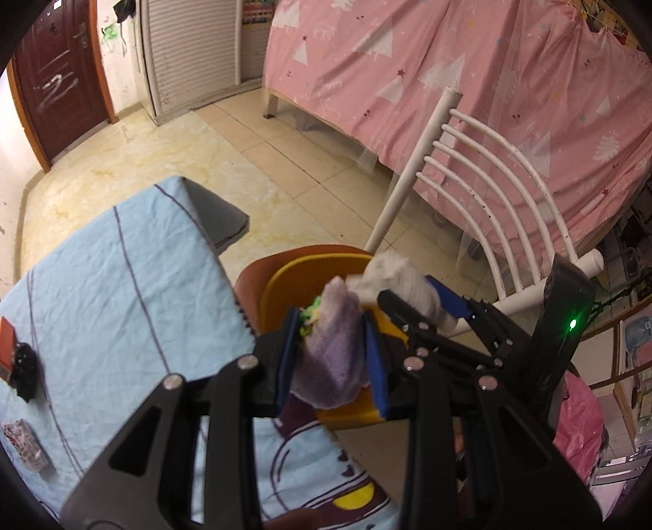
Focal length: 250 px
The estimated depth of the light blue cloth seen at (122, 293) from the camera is 6.4 inches.
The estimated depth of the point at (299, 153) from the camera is 56.6 inches.
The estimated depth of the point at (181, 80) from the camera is 50.3 inches.
